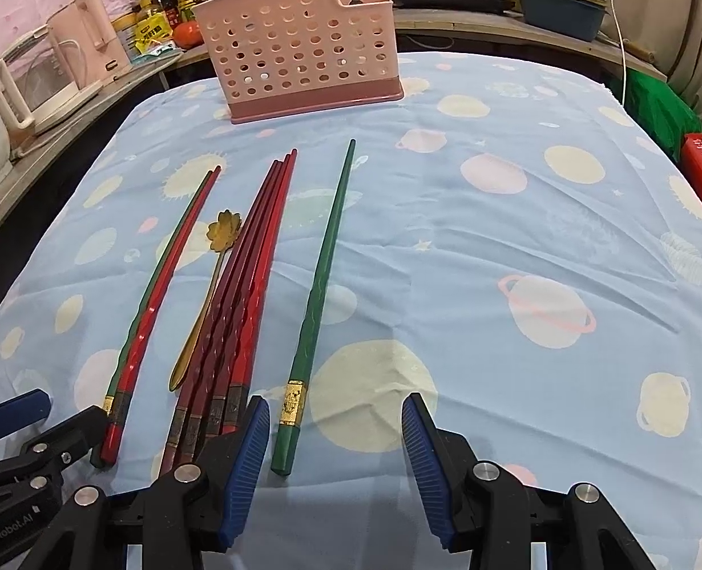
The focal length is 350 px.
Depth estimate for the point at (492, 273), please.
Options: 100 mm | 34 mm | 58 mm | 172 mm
172 mm
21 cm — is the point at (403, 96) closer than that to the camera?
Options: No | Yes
No
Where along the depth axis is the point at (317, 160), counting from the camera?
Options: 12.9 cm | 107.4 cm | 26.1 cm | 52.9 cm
26.1 cm
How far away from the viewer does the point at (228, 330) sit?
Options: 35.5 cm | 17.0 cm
17.0 cm
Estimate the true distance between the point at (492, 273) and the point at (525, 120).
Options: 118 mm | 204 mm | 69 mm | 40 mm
204 mm
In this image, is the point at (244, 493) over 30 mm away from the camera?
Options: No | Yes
Yes
